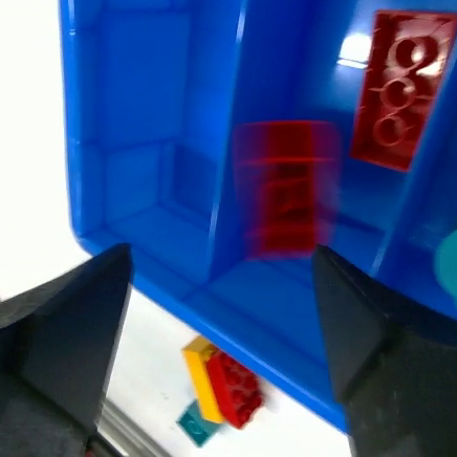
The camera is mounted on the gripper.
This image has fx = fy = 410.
Query: To widen the gap between the yellow lego at (x=200, y=349) and the red lego at (x=412, y=42) by moving only the red lego at (x=412, y=42), should it be shoved right or left in the image?
Result: Right
Query: If you widened the canvas to add room next to the red lego at (x=412, y=42) on the side away from the yellow lego at (x=200, y=349), which edge would you extend, right or left?
Result: Right
Query: If a point cloud filter discards everything nearer than a cutoff distance, which of the yellow lego at (x=200, y=349) or the red lego at (x=412, y=42) could survive while the other is cut?
Result: The yellow lego
